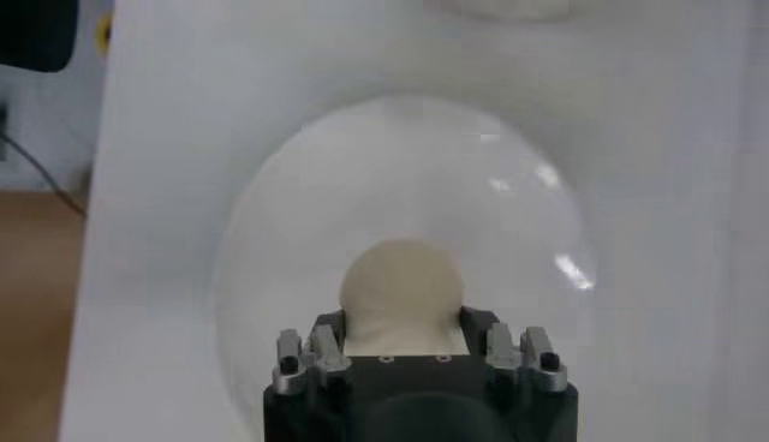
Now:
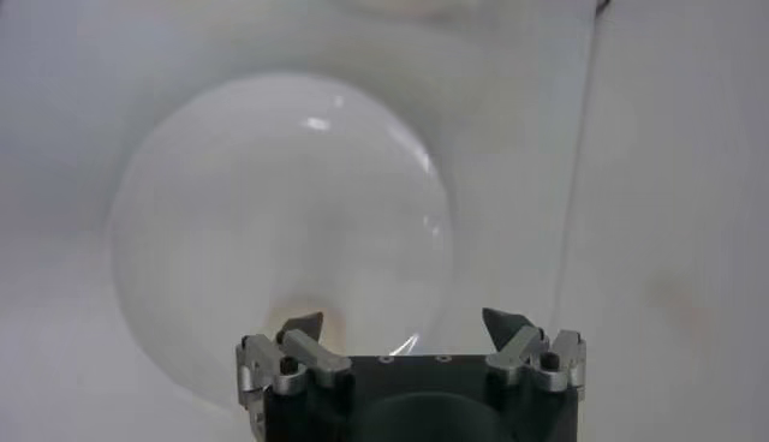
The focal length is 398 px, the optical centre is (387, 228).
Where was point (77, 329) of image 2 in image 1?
[184, 397]
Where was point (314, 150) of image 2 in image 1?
[431, 179]
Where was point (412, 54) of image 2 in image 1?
[536, 56]
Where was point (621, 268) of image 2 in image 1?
out of view
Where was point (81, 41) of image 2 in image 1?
[182, 81]
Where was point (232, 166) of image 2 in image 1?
[341, 204]
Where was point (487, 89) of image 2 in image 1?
[627, 88]
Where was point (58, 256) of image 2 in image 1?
[164, 316]
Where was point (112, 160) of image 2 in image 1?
[215, 206]
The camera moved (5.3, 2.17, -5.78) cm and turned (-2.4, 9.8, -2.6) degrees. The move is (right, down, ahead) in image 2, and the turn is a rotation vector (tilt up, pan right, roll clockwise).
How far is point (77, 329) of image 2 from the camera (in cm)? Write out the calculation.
Match in image 1: (184, 397)
Lens distortion: small
Corrected for the turn = (184, 397) rotated by (2.4, -9.8, 2.6) degrees = (85, 384)
Parallax in y = 384 - 329 = 55 px
Pixels from centre = 384 - 228 = 156 px
Depth = (focal length · move down - pixels from centre · move ahead) / parallax = (398 · 2.17 - 156 · (-5.78)) / 55 = (863.66 - (-901.68)) / 55 = 1765.34 / 55 = 32.1 cm
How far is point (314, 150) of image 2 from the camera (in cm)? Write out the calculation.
Match in image 1: (431, 179)
Lens distortion: small
Corrected for the turn = (431, 179) rotated by (2.4, -9.8, 2.6) degrees = (365, 163)
Parallax in x = 365 - 314 = 51 px
Pixels from centre = 365 - 387 = -22 px
Depth = (focal length · move right - pixels from centre · move ahead) / parallax = (398 · 5.3 - (-22) · (-5.78)) / 51 = (2109.4 - 127.16) / 51 = 1982.24 / 51 = 38.9 cm
